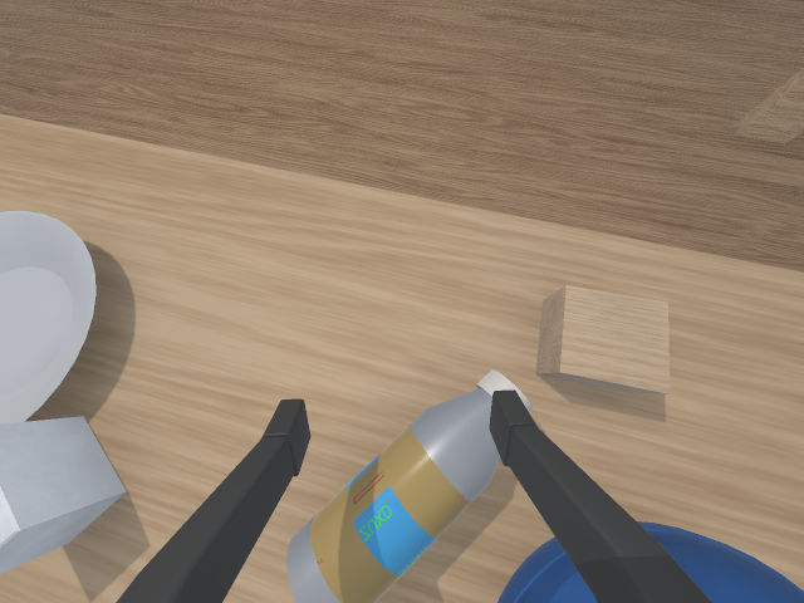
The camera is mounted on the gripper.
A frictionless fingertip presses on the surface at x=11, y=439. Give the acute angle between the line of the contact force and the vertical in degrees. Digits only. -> 90
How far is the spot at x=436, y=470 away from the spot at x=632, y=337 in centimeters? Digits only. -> 13.0
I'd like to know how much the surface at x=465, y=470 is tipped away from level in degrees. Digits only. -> 15
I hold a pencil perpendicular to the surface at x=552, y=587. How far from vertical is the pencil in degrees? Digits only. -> 0
